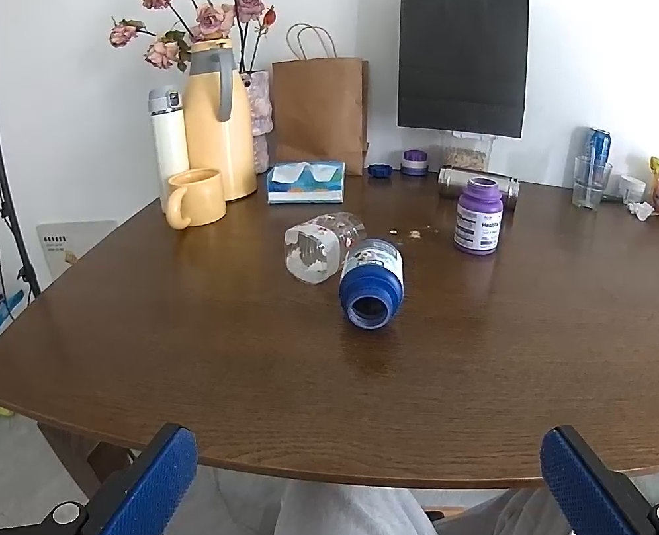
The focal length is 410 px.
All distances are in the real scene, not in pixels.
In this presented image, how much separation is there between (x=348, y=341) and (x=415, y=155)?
2.203 feet

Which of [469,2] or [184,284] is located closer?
[184,284]

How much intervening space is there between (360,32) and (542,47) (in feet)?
1.436

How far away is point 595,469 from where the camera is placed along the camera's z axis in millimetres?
69

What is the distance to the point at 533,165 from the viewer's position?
932 mm

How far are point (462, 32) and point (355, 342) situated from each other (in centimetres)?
68.1

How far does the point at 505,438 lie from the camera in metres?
0.275

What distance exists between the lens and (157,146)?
0.704m

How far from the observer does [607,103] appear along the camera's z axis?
0.806 meters

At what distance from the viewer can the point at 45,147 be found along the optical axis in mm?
1169

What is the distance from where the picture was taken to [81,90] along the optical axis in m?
1.056

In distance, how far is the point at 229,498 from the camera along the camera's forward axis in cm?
99.7

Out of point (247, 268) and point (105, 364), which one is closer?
point (105, 364)

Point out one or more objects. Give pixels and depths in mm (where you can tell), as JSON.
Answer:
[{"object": "blue container", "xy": [370, 286], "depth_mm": 382}, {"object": "purple bottle", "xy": [480, 216], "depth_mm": 541}, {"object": "brown table", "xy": [238, 385], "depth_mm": 340}, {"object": "clear plastic container", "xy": [314, 249]}, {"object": "yellow mug", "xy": [195, 196], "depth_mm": 656}]

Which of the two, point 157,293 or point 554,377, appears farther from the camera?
point 157,293

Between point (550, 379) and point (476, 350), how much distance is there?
7.9 cm

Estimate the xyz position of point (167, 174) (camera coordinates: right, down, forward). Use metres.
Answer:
(-0.306, -0.180, 0.717)

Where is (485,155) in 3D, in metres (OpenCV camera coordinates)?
(0.343, -0.260, 0.846)
